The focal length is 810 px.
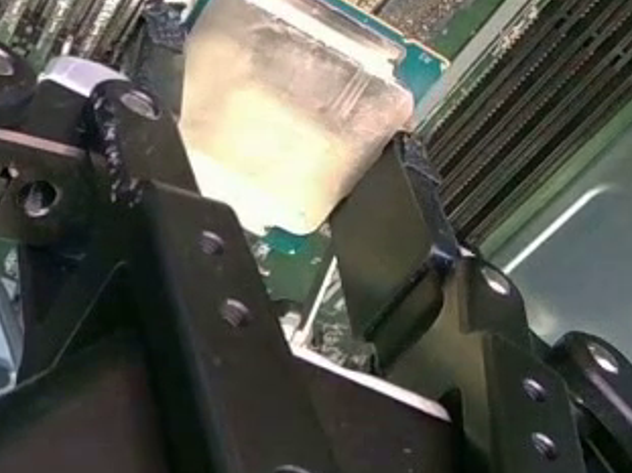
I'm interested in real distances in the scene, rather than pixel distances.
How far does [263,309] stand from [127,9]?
0.450ft

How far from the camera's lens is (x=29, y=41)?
0.196 metres

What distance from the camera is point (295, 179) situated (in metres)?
0.151

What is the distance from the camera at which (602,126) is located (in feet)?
0.772

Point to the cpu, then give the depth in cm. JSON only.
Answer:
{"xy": [287, 102], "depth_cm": 14.1}

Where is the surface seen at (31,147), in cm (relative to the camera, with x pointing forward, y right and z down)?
(10.1, -3.7, -1.1)

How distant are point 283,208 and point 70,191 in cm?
5.7

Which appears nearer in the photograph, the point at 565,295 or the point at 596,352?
the point at 596,352

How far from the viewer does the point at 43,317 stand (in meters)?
0.101

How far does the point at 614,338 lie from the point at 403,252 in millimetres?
105

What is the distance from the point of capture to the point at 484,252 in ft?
0.852

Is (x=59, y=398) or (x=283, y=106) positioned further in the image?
(x=283, y=106)

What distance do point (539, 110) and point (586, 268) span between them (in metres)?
0.046

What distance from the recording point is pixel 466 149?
0.235 metres

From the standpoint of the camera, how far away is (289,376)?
3.02 inches

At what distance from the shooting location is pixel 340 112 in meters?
0.144

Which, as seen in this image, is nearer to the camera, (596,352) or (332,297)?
(596,352)

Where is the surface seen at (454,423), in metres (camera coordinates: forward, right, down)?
(0.097, 0.016, 0.021)
